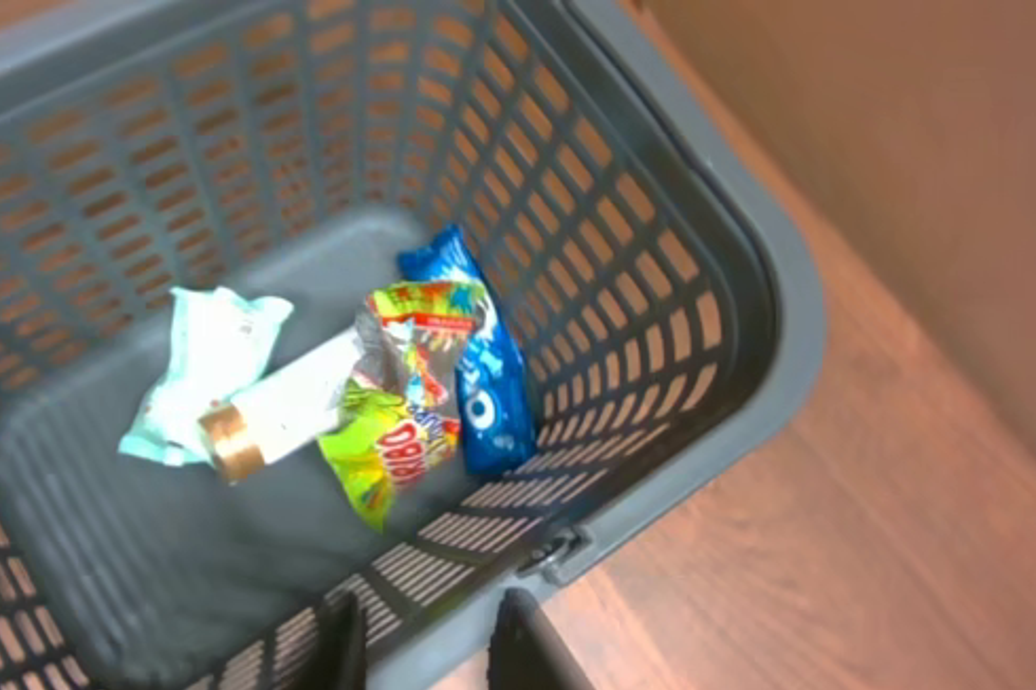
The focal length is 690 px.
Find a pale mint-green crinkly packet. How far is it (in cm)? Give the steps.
Pixel: (227, 327)
Edges: (174, 465), (234, 295)
Size in pixels = sqrt((234 - 174)^2 + (465 - 295)^2) = 180 px
Physical size ≈ 12.2 cm
Depth = focal length * physical size / size in pixels = 690 * 12.2 / 180 = 46.8 cm
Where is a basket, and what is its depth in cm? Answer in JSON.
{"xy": [24, 595], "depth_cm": 41.0}
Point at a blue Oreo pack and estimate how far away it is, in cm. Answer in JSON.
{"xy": [493, 401], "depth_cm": 47.7}
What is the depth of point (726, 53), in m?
0.65
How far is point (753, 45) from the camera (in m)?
0.63
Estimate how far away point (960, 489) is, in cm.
57.7
